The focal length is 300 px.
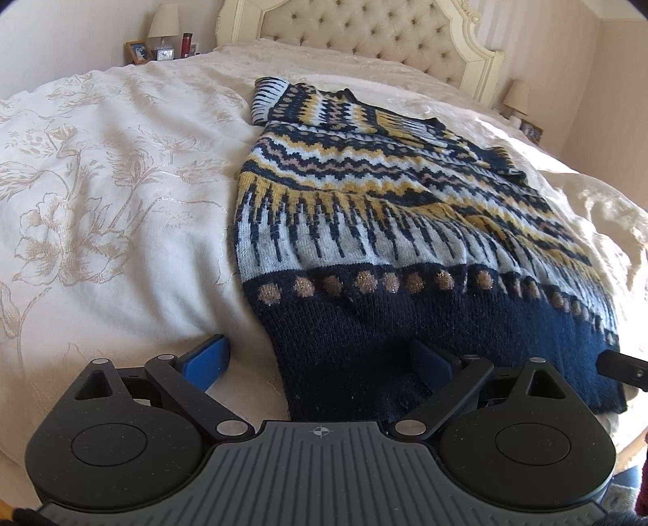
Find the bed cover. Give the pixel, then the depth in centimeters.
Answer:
(113, 194), 14.5 centimeters

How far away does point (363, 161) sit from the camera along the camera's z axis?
27.4cm

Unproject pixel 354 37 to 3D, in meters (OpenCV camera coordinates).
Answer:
(0.196, -1.406, 1.408)

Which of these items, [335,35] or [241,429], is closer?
[241,429]

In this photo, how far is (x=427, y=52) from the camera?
145.4 cm

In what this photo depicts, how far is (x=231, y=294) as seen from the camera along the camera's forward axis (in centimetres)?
13.0

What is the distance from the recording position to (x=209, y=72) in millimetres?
535

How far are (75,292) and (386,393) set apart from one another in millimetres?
156

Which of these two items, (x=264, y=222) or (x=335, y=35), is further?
(x=335, y=35)

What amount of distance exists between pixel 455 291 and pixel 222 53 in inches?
52.20

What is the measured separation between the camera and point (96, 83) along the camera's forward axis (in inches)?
12.39

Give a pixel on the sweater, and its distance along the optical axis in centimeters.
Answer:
(405, 226), 17.5 centimeters

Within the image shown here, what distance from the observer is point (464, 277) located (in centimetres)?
15.3

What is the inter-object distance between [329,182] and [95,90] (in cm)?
40.1

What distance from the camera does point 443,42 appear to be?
139.9 cm

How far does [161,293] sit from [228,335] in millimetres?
37

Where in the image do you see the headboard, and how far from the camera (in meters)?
(364, 36), 1.402 meters

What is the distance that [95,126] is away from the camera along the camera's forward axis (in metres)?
0.22

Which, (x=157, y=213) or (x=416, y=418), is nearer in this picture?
(x=416, y=418)

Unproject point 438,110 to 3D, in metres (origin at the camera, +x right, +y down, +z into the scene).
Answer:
(0.319, -0.444, 0.703)
